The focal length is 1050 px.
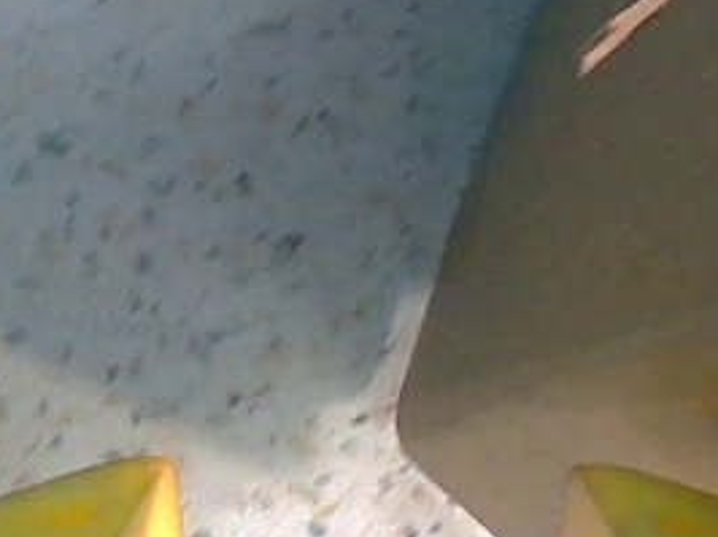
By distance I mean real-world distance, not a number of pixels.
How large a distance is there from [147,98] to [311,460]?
6.0cm

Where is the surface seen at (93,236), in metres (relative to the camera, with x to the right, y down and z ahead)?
(-0.039, -0.005, 0.153)

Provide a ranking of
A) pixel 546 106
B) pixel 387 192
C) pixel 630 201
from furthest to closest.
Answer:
pixel 387 192
pixel 546 106
pixel 630 201

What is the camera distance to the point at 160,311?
0.511 ft

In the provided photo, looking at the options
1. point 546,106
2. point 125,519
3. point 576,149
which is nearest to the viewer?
point 125,519

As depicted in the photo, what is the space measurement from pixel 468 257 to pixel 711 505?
79 millimetres

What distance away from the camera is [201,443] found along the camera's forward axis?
15.6 cm

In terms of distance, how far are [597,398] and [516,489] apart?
4.2cm

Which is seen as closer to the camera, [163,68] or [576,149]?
[576,149]

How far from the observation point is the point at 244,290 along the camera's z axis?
0.529ft

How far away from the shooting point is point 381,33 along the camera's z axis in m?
0.175

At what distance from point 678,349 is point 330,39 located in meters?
0.104

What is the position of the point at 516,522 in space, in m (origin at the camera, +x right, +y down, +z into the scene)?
(0.021, 0.034, 0.148)

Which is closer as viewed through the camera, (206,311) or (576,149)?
(576,149)

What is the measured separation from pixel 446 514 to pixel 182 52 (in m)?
0.083

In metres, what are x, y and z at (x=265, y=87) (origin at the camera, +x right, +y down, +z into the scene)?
(-0.015, -0.029, 0.166)

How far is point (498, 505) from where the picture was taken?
14.7 centimetres

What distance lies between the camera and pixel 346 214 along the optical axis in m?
0.169

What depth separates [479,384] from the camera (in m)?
0.126

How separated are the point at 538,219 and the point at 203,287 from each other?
5.4 centimetres

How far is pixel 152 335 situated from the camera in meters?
0.155

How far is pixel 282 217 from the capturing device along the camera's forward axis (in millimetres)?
165

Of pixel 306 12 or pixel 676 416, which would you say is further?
pixel 306 12
